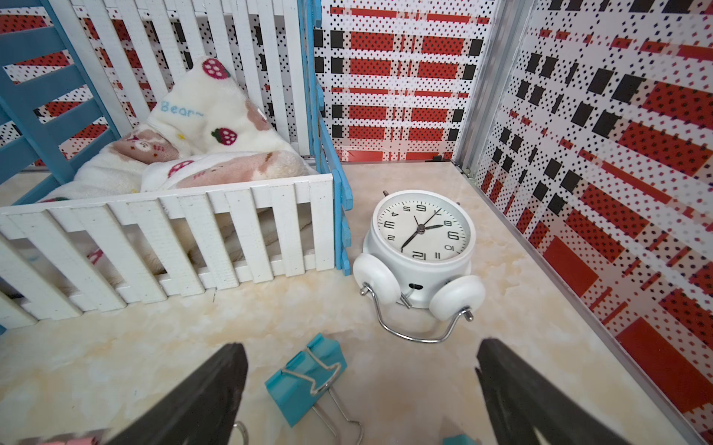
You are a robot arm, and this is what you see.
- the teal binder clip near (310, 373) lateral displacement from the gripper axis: 1.3 in left
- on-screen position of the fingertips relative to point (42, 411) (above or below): above
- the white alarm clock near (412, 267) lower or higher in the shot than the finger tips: higher
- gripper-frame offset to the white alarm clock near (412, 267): 1.8 in right, 1.7 in down and 4.4 in forward
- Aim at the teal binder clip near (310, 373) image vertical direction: down
